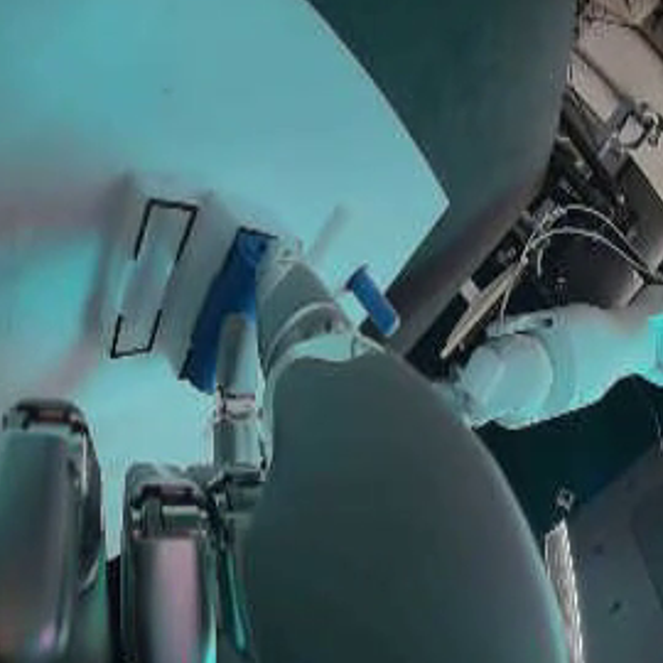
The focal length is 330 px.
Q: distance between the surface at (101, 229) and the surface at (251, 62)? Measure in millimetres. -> 65 mm
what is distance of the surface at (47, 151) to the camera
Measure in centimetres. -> 6.5 cm
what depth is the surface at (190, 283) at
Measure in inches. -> 4.7 in
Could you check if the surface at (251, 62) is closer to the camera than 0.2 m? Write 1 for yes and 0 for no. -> 1
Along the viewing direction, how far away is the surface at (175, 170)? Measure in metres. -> 0.101 m
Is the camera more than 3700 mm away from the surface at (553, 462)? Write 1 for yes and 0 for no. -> 0
